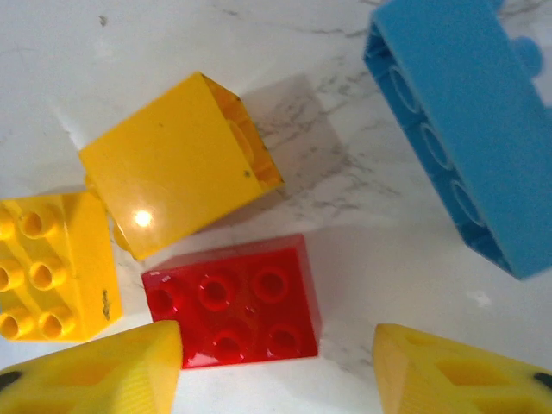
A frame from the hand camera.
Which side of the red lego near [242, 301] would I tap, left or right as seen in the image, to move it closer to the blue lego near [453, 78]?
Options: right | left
left
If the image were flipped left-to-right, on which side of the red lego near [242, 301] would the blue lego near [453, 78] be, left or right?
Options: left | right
left
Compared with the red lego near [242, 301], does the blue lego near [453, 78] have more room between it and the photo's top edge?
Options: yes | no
no
